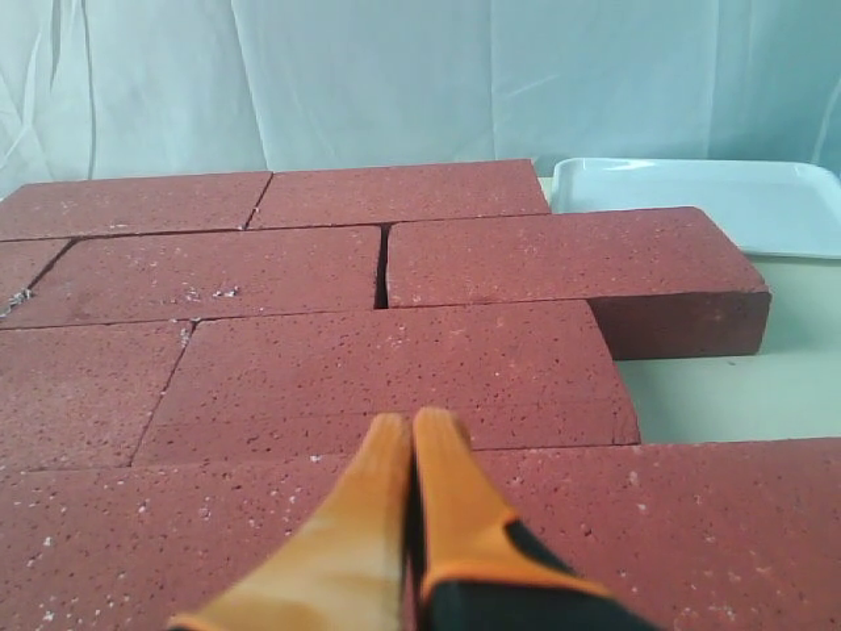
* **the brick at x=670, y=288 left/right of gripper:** right
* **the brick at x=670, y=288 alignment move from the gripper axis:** right by 15.8cm / down by 6.7cm
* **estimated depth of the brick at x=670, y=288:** 39.7cm
